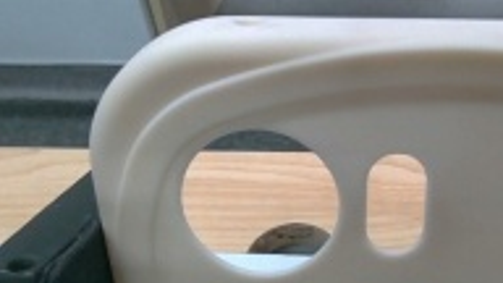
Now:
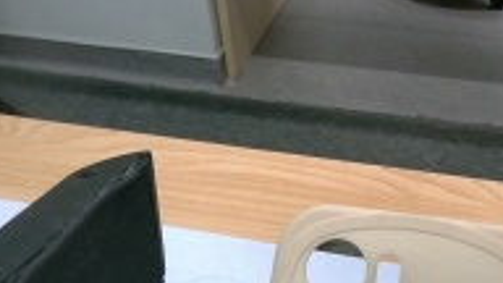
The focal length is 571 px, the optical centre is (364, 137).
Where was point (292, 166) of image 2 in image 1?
[239, 164]
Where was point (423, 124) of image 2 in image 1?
hidden
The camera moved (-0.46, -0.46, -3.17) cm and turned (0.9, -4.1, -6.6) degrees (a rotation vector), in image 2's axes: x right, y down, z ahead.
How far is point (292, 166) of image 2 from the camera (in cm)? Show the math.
Match in image 1: (239, 164)
Lens distortion: small
Corrected for the turn = (239, 164) rotated by (-0.9, 4.1, 6.6) degrees = (278, 161)
Disparity in x = 278 - 292 = -14 px
Pixels from centre = 278 - 364 = -86 px
Depth = (focal length · move right - pixels from centre · move ahead) / disparity = (571 · (-0.46) - (-86) · (-3.17)) / (-14) = (-262.66 - 272.62) / (-14) = -535.28 / (-14) = 38.2 cm
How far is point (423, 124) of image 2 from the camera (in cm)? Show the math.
Match in image 1: hidden, so can't triangulate
Depth by eye ≈ 145.1 cm
